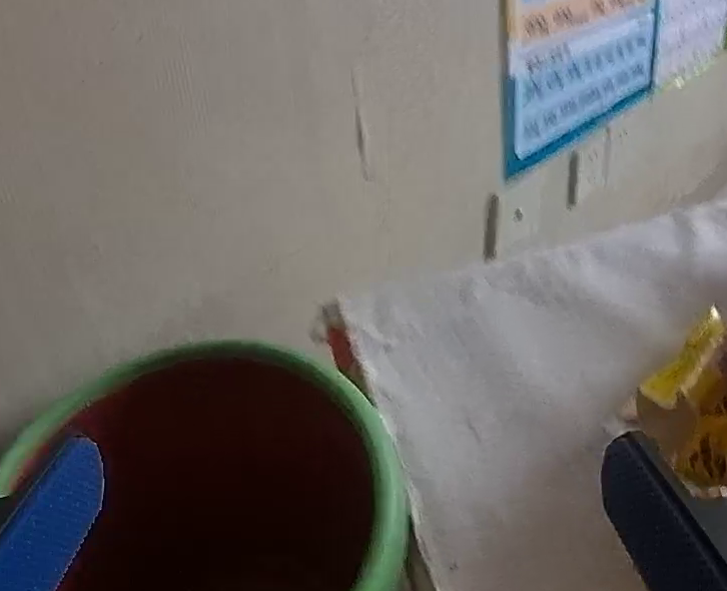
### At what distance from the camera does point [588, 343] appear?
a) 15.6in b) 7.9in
a

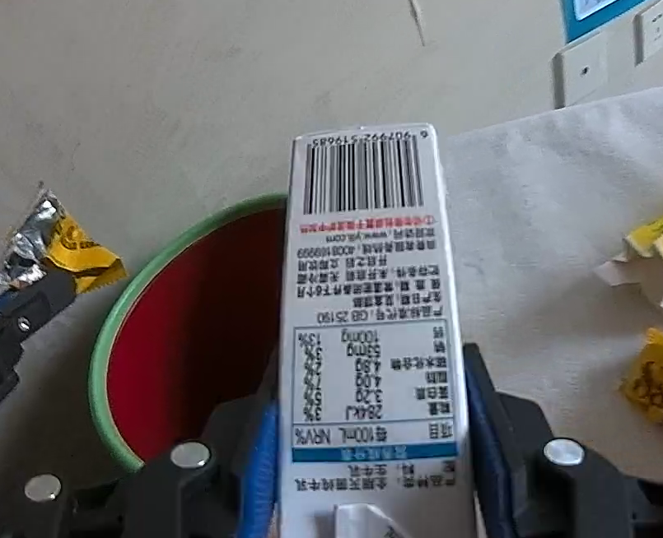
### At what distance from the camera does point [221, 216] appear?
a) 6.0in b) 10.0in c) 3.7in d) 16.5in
d

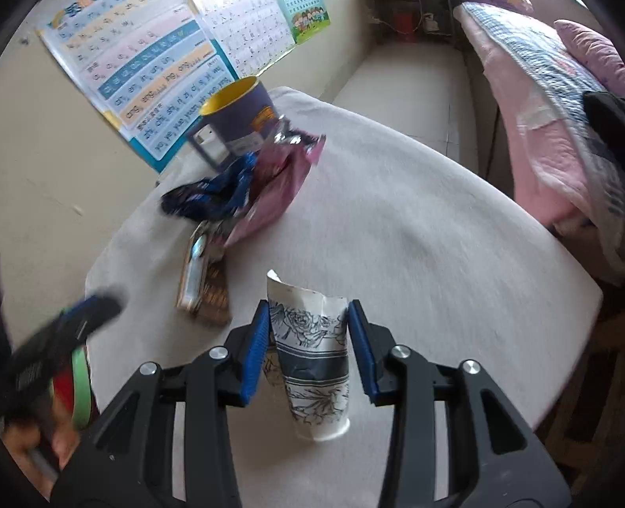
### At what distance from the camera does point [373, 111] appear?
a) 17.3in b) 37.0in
b

